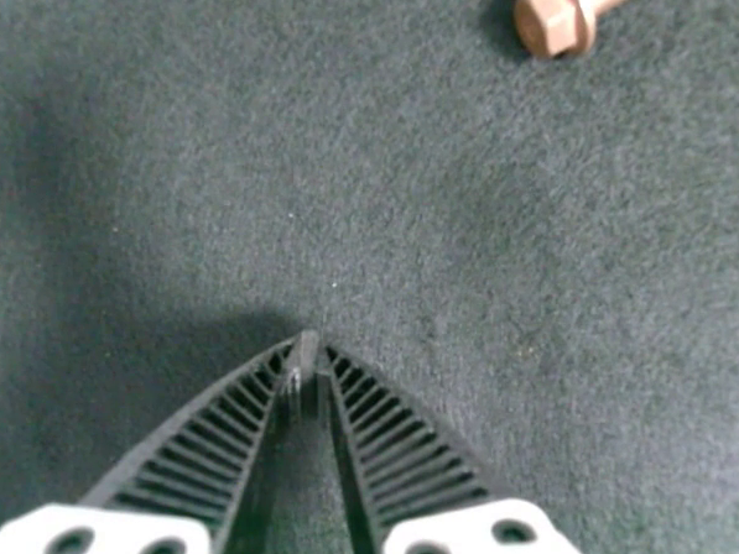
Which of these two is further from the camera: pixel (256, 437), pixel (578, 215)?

Pixel (578, 215)

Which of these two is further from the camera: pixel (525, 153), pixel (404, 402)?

Pixel (525, 153)

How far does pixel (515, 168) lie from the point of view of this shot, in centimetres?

Around 12.9 cm

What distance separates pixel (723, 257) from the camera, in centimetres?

Around 12.3 cm

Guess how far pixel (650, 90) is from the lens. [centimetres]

Around 12.5 cm

